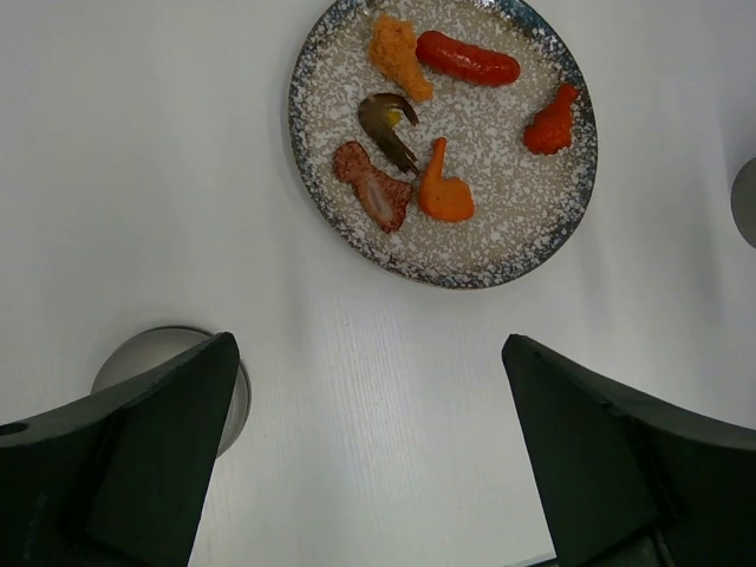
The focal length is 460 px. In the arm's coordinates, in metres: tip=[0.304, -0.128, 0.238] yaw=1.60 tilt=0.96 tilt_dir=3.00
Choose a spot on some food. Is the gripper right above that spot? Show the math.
Food: at (478, 65)
Spot straight below the gripper: (311, 331)
Error right in the image ≈ 0.128 m
Error up in the image ≈ 0.220 m
Image right, in the arm's axes = (cos(yaw), sin(yaw)) = (cos(1.60), sin(1.60)) = (-0.029, 1.000)
Image up, in the arm's axes = (-sin(yaw), cos(yaw)) = (-1.000, -0.029)
Move = error right · image right + error up · image up = 0.128 · (-0.029, 1.000) + 0.220 · (-1.000, -0.029) = (-0.224, 0.122) m
Target = tip + move = (0.304, -0.128) + (-0.224, 0.122) = (0.080, -0.006) m
Length of the move = √((-0.224)² + 0.122²) = 0.255 m
Lined up (within 0.02 m)? 0.255 ≥ 0.02, so no
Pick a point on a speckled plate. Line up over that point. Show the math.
Speckled plate: at (532, 197)
Spot straight below the gripper: (311, 331)
Error right in the image ≈ 0.192 m
Error up in the image ≈ 0.120 m
Image right, in the arm's axes = (cos(yaw), sin(yaw)) = (cos(1.60), sin(1.60)) = (-0.029, 1.000)
Image up, in the arm's axes = (-sin(yaw), cos(yaw)) = (-1.000, -0.029)
Move = error right · image right + error up · image up = 0.192 · (-0.029, 1.000) + 0.120 · (-1.000, -0.029) = (-0.126, 0.189) m
Target = tip + move = (0.304, -0.128) + (-0.126, 0.189) = (0.178, 0.061) m
Length of the move = √((-0.126)² + 0.189²) = 0.227 m
Already lined up (within 0.02 m)? 0.227 ≥ 0.02, so no
